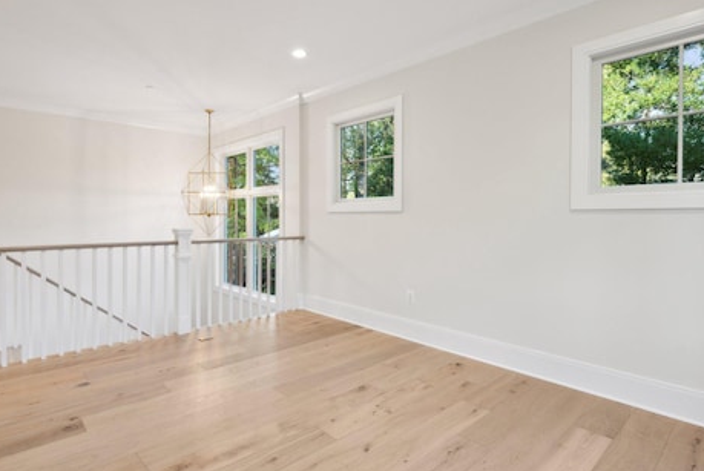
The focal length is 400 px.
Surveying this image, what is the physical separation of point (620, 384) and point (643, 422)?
0.88 feet

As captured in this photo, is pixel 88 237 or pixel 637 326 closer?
pixel 637 326

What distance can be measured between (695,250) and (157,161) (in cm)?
596

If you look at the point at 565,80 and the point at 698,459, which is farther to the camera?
the point at 565,80

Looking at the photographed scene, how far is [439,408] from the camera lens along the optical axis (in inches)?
94.5

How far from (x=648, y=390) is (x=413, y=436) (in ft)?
4.81

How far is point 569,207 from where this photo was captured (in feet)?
9.15

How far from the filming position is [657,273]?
2.51 m

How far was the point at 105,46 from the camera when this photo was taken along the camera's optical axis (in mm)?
3153

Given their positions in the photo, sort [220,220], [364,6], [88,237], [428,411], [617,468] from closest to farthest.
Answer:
[617,468] < [428,411] < [364,6] < [88,237] < [220,220]

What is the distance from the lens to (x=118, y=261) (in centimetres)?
561

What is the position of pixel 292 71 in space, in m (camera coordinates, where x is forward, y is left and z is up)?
(3.92, 0.62, 1.64)

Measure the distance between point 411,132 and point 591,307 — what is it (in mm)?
1918

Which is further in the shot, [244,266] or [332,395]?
[244,266]

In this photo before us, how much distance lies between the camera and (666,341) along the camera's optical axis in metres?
2.49

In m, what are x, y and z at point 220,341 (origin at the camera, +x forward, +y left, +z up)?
(3.41, 1.17, -0.92)

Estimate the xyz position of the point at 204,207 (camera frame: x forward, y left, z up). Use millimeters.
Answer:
(6049, 2337, 433)

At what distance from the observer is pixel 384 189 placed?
13.1 ft

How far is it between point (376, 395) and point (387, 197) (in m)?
1.96

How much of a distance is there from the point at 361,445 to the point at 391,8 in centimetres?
275

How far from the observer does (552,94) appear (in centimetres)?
284

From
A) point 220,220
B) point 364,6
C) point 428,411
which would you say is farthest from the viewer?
point 220,220

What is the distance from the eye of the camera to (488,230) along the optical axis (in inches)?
125
